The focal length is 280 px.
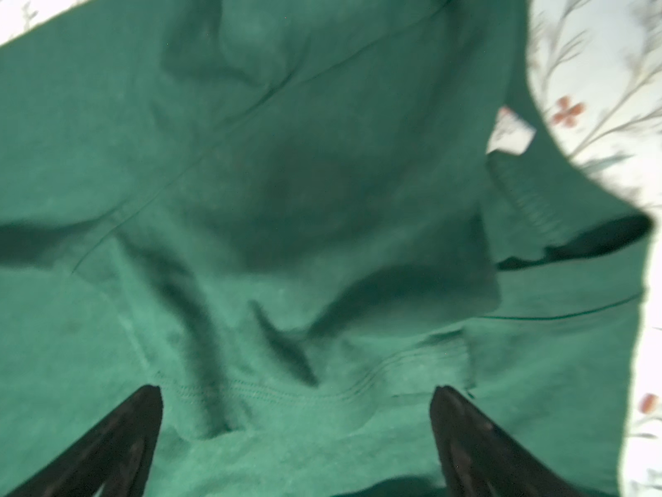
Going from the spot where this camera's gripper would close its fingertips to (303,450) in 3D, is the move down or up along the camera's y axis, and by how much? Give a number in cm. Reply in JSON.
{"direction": "down", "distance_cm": 6.2}

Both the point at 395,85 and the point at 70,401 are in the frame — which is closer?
the point at 395,85

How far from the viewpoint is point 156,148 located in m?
0.128

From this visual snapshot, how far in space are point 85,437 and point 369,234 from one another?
0.117m

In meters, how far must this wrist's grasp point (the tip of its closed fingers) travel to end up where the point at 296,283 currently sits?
0.053

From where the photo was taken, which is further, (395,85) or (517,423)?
(517,423)

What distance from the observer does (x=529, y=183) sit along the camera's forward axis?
147 mm

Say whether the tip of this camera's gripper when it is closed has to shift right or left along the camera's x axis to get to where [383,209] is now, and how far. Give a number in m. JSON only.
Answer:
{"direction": "right", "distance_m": 0.037}

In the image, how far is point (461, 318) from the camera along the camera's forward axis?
0.139 m

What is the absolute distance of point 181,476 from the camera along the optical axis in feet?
0.531

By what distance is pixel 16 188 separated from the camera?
129 mm

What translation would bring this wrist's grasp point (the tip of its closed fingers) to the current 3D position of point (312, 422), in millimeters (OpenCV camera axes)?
(3, 29, 41)

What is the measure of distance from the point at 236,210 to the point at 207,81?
5.5 cm

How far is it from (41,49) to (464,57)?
0.203 meters

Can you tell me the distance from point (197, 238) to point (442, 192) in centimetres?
11.9

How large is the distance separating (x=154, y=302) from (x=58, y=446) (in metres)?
0.121

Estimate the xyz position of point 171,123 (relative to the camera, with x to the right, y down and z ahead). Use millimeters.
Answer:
(-77, -57, 125)

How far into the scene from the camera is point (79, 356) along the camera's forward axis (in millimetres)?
147

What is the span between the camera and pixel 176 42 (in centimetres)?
11.4

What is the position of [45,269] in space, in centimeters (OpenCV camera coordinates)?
(-16.0, 1.1, 13.8)

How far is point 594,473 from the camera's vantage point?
0.564ft

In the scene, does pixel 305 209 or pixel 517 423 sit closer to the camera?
pixel 305 209

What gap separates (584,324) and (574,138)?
0.083 m

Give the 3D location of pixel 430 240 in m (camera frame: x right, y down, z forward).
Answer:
(0.045, -0.004, 0.138)

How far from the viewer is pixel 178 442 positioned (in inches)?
6.19
